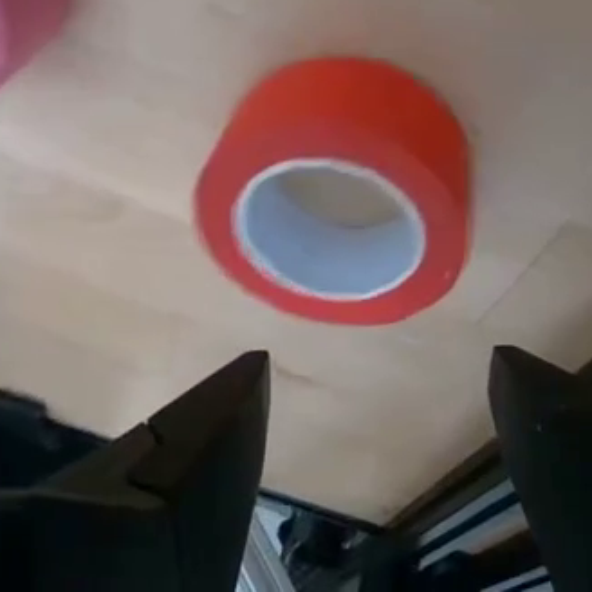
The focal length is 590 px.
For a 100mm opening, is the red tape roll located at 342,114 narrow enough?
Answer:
yes
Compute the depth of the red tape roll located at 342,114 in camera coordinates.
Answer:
It's 4in away.
